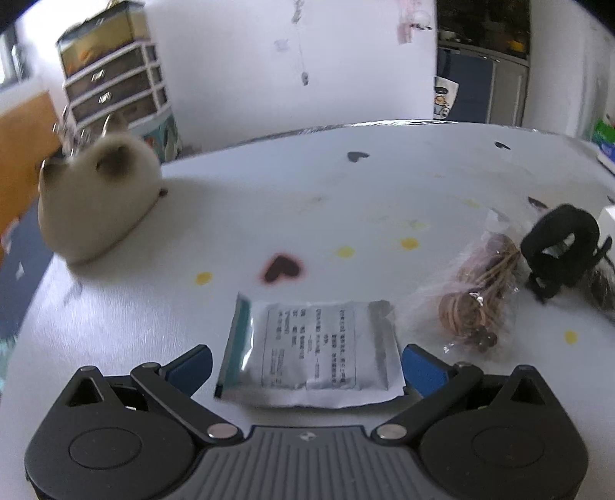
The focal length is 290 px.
Q: is the white table at x=384, y=192 closer than 0.6 m to the camera
Write 1 for yes and 0 for no.
A: 1
Q: is the point at x=327, y=180 closer than 0.45 m to the camera
Write 1 for yes and 0 for no.
A: 1
Q: is the point at x=392, y=326 closer than 0.07 m to the camera
Write 1 for yes and 0 for no.
A: 0
